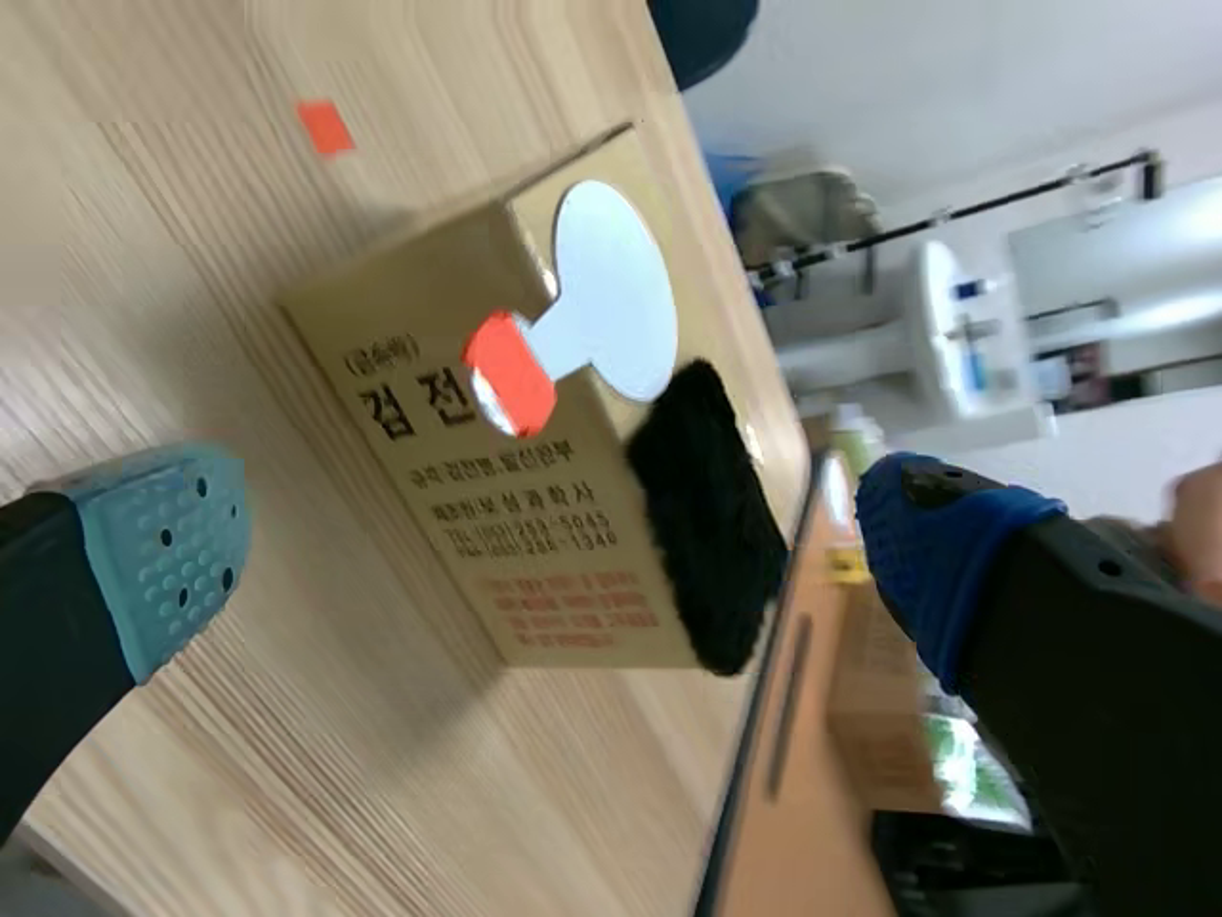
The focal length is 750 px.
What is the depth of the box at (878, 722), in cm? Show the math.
Physical span ≈ 20.4 cm
Edges: (857, 586), (892, 808)
Span in the image = sqrt((892 - 857)^2 + (808 - 586)^2) = 225 px
Distance from the camera = focal length * physical span / span in the image = 750 * 20.4 / 225 = 68.0 cm
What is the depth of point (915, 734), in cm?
61.8
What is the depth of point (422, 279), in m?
0.22
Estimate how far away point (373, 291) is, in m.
0.23
